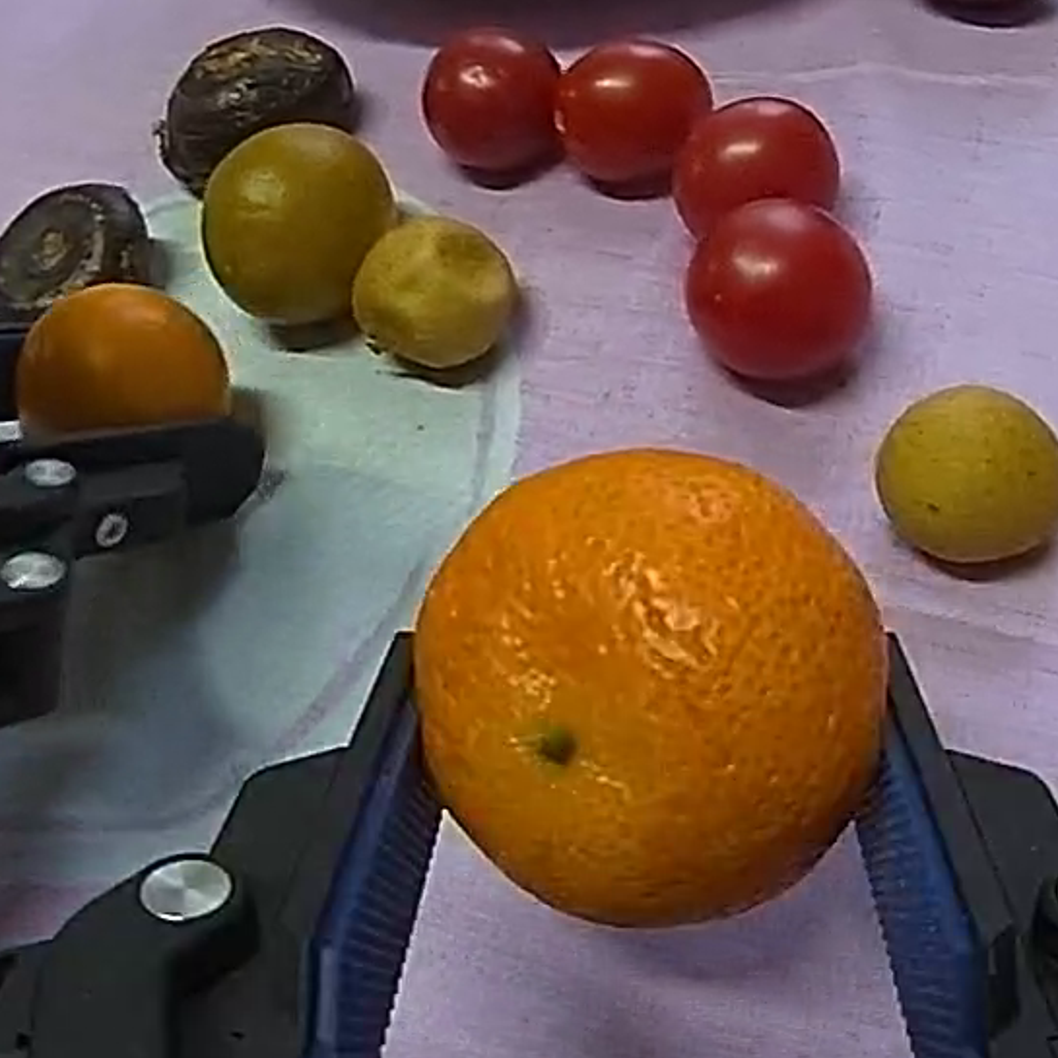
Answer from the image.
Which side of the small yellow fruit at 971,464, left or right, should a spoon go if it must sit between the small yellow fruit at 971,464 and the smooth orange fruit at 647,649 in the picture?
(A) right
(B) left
B
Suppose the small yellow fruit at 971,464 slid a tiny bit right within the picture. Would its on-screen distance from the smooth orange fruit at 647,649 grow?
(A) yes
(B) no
A
